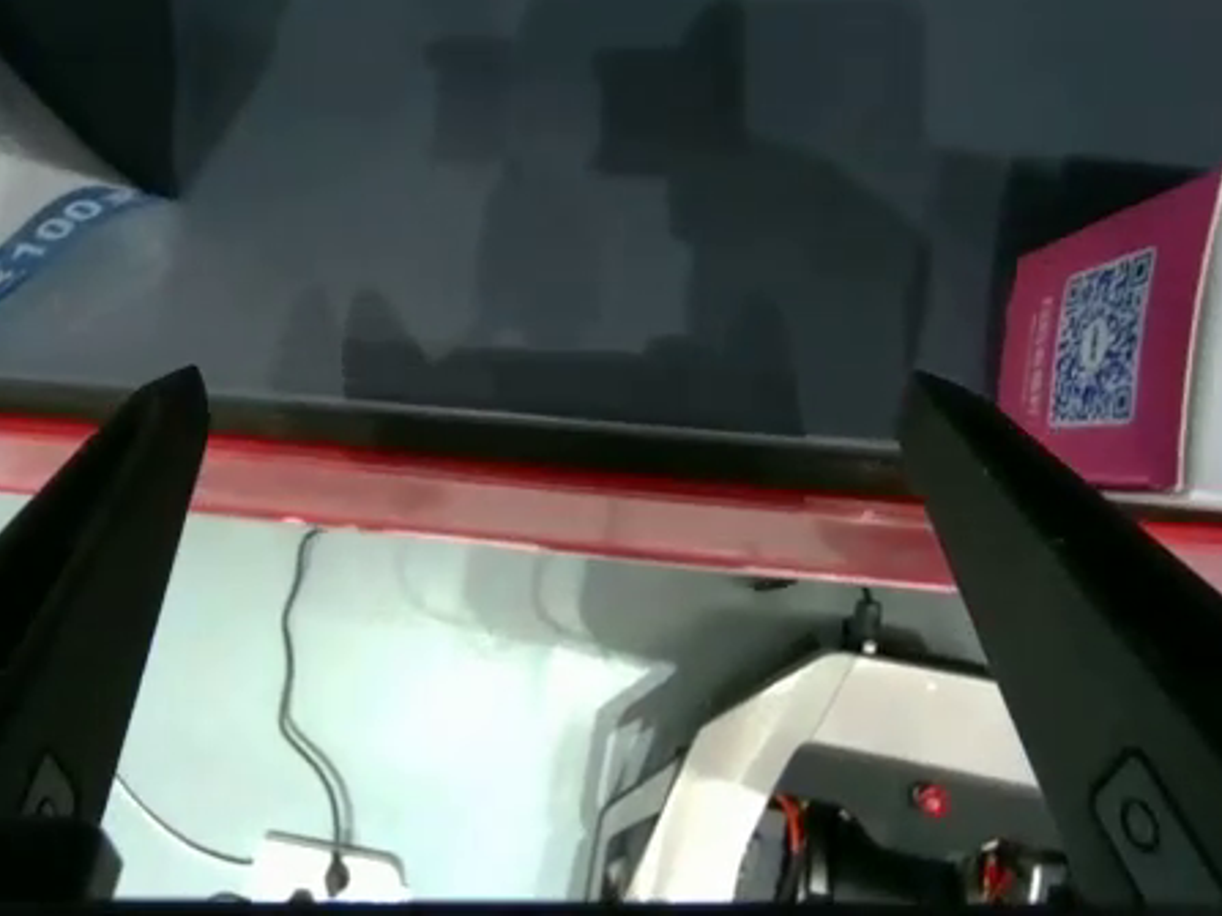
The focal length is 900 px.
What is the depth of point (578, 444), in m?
0.185
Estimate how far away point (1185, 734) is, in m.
0.074
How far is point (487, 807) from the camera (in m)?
1.113
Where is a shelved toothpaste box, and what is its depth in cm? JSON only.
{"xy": [1187, 313], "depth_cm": 12.1}
